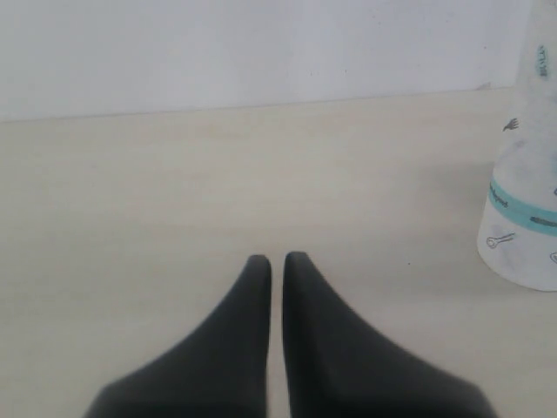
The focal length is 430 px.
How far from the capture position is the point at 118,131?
0.644m

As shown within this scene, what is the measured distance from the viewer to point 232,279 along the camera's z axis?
373 mm

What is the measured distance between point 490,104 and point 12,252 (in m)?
0.647

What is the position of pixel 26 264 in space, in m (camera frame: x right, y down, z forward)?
(-0.234, 0.070, 0.406)

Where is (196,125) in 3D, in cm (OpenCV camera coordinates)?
(-12.1, -9.6, 64.4)

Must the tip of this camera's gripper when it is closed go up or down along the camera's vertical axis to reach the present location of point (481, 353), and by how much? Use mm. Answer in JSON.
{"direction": "down", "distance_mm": 82}

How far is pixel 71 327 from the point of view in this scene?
340 millimetres

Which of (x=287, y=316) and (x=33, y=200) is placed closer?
(x=287, y=316)

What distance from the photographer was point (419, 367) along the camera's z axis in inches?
2.55

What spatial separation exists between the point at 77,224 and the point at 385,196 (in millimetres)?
329

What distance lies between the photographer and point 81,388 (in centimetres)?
29.6

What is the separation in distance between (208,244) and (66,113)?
1.363 ft

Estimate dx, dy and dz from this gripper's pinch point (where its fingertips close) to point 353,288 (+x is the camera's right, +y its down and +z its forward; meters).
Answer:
(0.062, 0.050, 0.237)

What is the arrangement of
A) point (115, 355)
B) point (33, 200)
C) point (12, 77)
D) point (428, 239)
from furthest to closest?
point (12, 77) > point (33, 200) > point (428, 239) > point (115, 355)

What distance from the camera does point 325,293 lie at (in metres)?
0.093

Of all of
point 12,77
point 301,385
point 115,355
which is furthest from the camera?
point 12,77

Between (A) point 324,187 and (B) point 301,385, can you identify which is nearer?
(B) point 301,385

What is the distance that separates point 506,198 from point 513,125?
55 millimetres

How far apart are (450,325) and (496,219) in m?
0.090

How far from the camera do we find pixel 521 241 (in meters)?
0.326

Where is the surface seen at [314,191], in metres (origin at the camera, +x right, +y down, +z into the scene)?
(0.042, 0.002, 0.479)

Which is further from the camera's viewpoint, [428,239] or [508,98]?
[508,98]

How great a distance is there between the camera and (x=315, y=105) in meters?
0.681

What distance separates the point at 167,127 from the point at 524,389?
0.536 m

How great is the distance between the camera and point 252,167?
53.1 centimetres

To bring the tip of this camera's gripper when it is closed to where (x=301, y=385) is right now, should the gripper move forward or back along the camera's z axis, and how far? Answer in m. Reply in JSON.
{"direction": "back", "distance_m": 0.040}

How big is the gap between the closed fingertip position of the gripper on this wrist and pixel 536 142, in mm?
245
